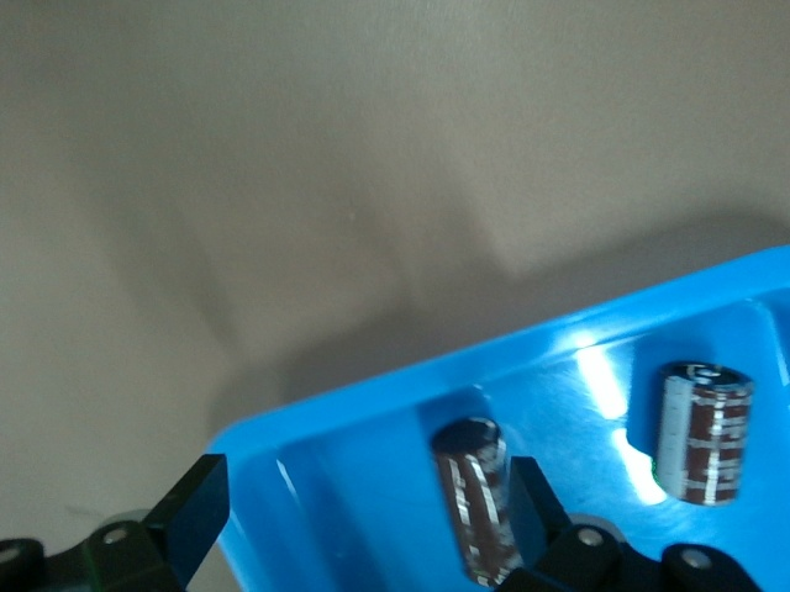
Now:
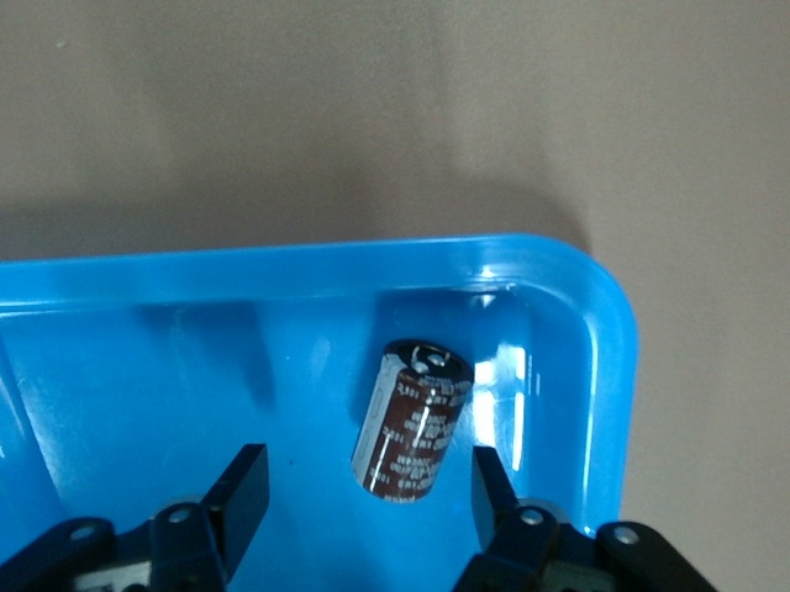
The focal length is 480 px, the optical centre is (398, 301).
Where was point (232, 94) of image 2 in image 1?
[482, 218]
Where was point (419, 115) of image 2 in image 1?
[629, 188]
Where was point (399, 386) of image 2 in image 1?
[696, 399]
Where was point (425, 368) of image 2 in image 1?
[707, 380]
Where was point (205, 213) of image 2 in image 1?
[475, 312]
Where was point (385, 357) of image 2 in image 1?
[669, 380]
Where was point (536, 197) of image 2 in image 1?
[743, 219]
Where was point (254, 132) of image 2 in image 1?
[504, 240]
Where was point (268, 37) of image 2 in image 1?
[502, 170]
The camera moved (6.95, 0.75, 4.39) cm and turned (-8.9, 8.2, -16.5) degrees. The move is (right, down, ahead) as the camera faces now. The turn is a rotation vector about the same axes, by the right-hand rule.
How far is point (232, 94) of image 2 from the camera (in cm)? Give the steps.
Match in image 1: (482, 218)
Lens distortion: small
With the camera's turn undone = (482, 218) rotated by (8.9, -8.2, 16.5) degrees = (446, 160)
Parallax in x = 446 - 232 = 214 px
Pixels from centre = 446 - 398 = 48 px
Depth = (focal length · move right - pixels from centre · move ahead) / parallax = (480 · 6.95 - 48 · 4.39) / 214 = (3336 - 210.72) / 214 = 3125.28 / 214 = 14.6 cm
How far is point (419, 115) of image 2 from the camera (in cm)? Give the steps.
Match in image 1: (629, 188)
Lens distortion: small
With the camera's turn undone = (629, 188) rotated by (8.9, -8.2, 16.5) degrees = (589, 177)
Parallax in x = 589 - 419 = 170 px
Pixels from centre = 589 - 398 = 191 px
Depth = (focal length · move right - pixels from centre · move ahead) / parallax = (480 · 6.95 - 191 · 4.39) / 170 = (3336 - 838.49) / 170 = 2497.51 / 170 = 14.7 cm
